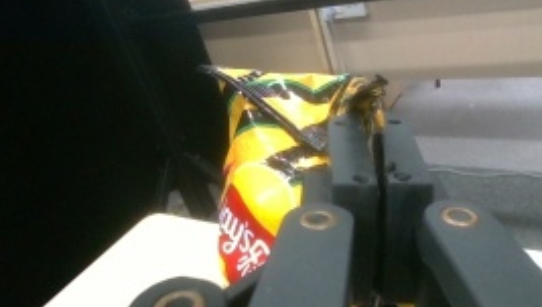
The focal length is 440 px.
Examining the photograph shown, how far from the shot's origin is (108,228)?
1.536 metres

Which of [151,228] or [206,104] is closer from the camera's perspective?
[151,228]

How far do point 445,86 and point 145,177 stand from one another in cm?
144.0

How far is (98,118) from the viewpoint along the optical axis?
1470mm

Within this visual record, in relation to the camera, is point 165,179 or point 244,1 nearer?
point 244,1

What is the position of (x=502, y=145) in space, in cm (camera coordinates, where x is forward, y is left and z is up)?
(157.4, -87.1, 2.8)

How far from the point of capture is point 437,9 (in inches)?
52.38

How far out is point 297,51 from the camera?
67.20 inches

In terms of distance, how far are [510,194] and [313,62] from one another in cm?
85.1

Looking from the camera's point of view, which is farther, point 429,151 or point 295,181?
point 429,151

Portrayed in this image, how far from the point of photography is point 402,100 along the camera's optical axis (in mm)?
2092

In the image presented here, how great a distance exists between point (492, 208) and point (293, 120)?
1.402 metres

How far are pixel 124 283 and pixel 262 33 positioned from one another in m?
1.333

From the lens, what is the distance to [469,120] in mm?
1772

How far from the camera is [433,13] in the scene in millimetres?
1347

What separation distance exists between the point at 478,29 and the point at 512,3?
0.130 m

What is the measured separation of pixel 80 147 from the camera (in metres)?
1.433

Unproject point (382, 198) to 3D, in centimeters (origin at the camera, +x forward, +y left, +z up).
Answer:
(8.3, -2.1, -0.8)

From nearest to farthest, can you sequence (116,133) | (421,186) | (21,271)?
(421,186) < (21,271) < (116,133)

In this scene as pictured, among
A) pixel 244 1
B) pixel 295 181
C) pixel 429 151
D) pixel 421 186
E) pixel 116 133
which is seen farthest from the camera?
pixel 429 151

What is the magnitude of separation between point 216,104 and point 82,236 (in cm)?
58.0

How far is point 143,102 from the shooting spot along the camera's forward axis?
149.6cm

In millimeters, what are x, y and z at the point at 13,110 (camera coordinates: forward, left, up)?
(1277, 692, 119)
